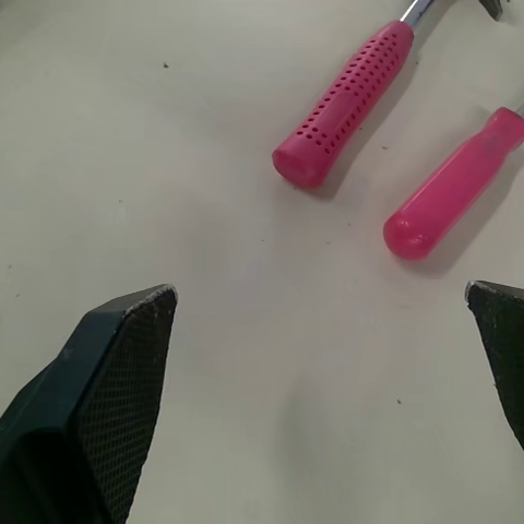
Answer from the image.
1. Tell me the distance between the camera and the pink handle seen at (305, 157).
approx. 16.8 cm
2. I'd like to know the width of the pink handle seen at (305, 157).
approx. 2.0 cm
